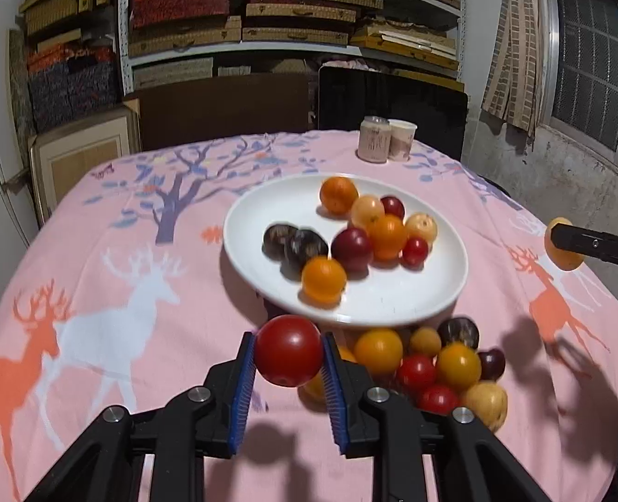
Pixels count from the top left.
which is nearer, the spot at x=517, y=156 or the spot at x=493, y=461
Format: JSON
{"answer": "spot at x=493, y=461"}

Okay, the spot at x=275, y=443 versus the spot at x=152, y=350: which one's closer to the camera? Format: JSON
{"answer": "spot at x=275, y=443"}

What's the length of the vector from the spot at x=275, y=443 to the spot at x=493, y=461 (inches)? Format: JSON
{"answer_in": 5.6}

